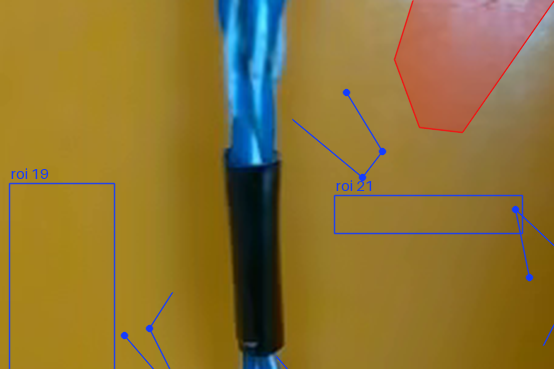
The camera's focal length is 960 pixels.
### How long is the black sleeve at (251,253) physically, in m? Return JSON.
{"estimate_m": 0.020}

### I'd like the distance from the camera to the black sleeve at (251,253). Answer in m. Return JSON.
{"estimate_m": 0.097}

